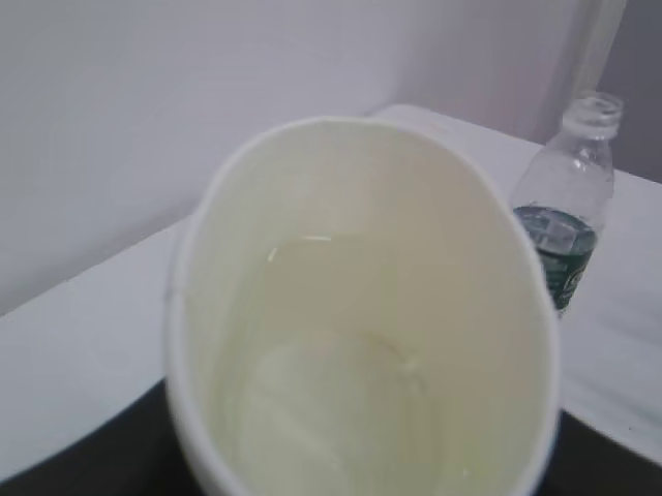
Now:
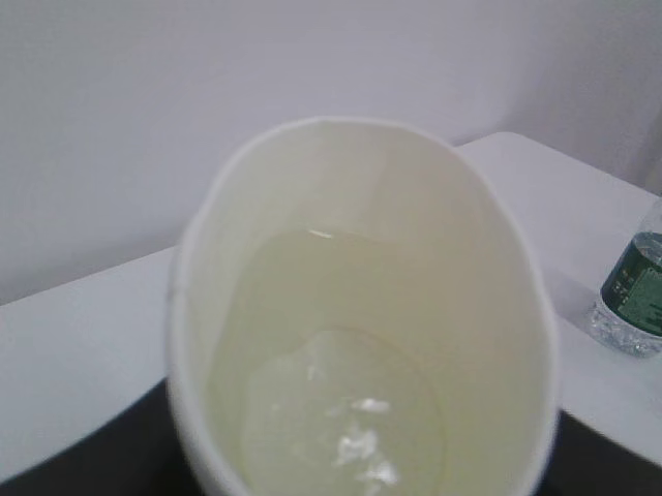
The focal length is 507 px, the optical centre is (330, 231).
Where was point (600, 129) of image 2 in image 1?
[498, 81]
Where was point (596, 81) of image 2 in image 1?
[482, 35]
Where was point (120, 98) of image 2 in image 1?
out of view
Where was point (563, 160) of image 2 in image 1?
[454, 128]
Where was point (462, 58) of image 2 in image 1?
[324, 41]
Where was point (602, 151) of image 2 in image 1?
[505, 101]
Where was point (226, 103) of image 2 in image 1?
[25, 152]
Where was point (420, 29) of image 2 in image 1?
[262, 21]
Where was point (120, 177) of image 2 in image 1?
out of view
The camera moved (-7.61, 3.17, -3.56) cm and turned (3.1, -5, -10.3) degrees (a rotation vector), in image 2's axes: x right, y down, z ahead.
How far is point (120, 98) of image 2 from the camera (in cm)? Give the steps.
Match in image 1: out of view, so can't triangulate
Estimated depth ≈ 32.0 cm
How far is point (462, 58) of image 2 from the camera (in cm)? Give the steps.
Match in image 1: (324, 41)
Lens distortion: small
Without the rotation = (324, 41) rotated by (-3.1, 5, 10.3) degrees = (399, 76)
Parallax in x = 399 − 462 = -63 px
Pixels from centre = 399 − 330 = 69 px
Depth = (focal length × move right − pixels from centre × move ahead) ÷ parallax = (507 × (-7.61) − 69 × (-3.56)) ÷ (-63) = (-3858.27 − (-245.64)) ÷ (-63) = -3612.63 ÷ (-63) = 57.3 cm
